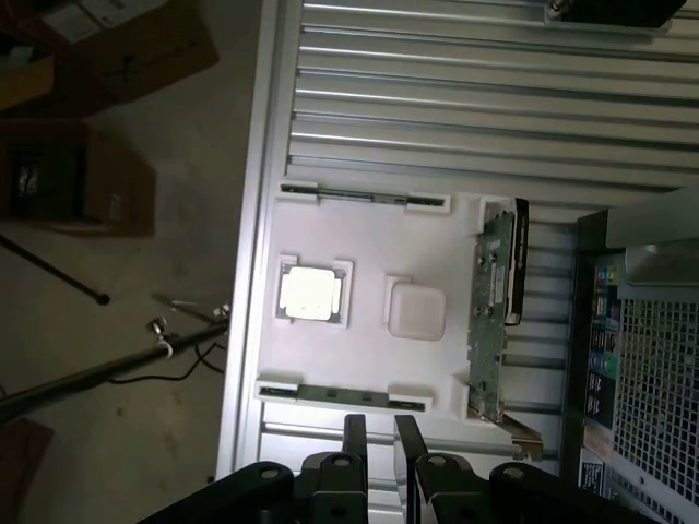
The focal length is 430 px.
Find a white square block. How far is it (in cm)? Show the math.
Position in the image: (415, 311)
Edge pixels: (390, 308), (445, 315)
Size in the image = √((445 - 390)² + (315 - 308)²) = 55 px
Physical size ≈ 2.9 cm
Distance from the camera = focal length × physical size / size in the image = 430 × 2.9 / 55 = 22.7 cm
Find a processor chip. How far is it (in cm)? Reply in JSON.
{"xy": [309, 293], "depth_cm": 35.9}
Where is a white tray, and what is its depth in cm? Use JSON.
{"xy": [359, 255], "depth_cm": 37.1}
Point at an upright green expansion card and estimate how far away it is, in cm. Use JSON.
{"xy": [497, 316], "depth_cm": 30.3}
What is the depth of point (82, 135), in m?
0.968
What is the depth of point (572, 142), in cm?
37.9
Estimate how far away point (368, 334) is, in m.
0.368
